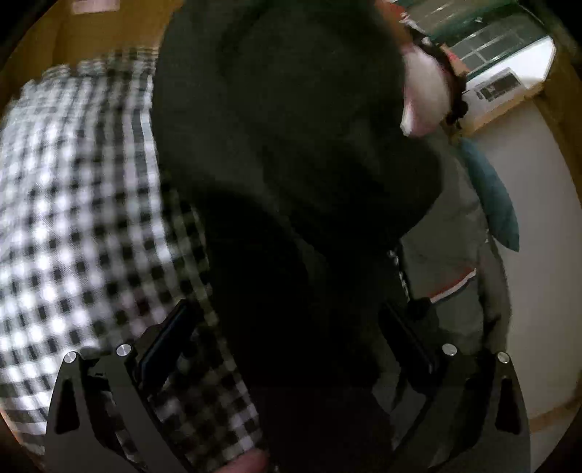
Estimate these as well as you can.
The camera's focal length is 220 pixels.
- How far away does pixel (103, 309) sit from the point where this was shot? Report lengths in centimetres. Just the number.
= 8.5
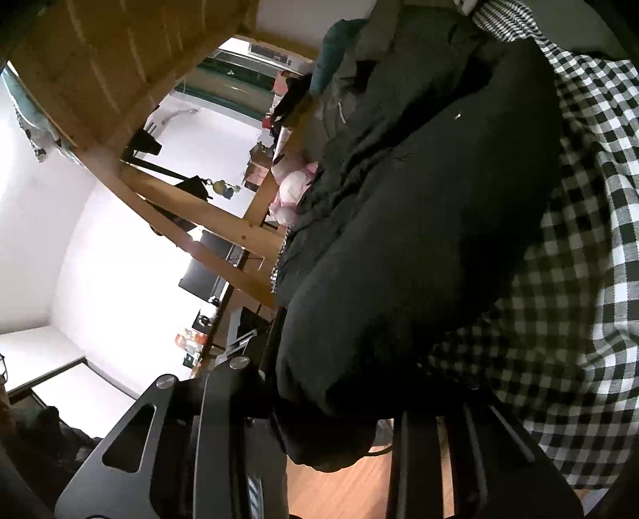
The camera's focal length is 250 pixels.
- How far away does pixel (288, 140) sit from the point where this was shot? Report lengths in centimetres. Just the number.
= 95.6
